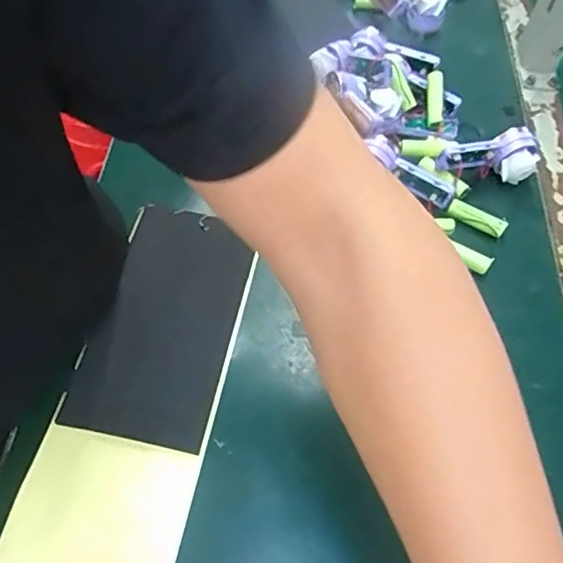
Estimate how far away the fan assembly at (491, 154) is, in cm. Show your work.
Endpoints: (436, 163), (536, 138)
True size ≈ 9.3 cm
Apparent size = sqrt((536 - 436)^2 + (163 - 138)^2) = 103 px
Focal length ≈ 530 px
Depth = focal length * true size / apparent size = 530 * 9.3 / 103 = 47.9 cm
